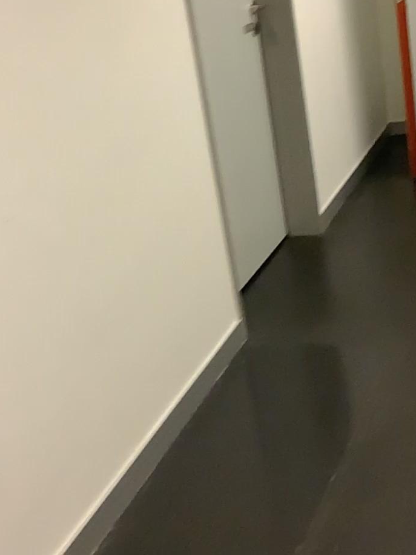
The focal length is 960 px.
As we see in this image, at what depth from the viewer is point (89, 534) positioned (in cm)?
238

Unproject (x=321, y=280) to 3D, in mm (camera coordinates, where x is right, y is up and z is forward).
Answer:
(443, -11, 3777)

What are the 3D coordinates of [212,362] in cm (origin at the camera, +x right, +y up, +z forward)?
(1, -27, 315)

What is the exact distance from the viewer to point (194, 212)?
3070mm

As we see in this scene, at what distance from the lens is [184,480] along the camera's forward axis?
2582 millimetres

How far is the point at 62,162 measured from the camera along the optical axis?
2.30 metres

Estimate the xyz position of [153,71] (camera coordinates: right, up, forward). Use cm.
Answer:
(-16, 60, 276)

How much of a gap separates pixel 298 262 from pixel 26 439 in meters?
2.03

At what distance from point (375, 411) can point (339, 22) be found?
99.6 inches

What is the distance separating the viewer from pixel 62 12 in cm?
229

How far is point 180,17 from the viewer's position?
295cm

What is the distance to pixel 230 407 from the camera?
9.51 ft

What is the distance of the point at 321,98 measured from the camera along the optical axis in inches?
172

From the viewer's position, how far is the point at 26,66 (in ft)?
7.05
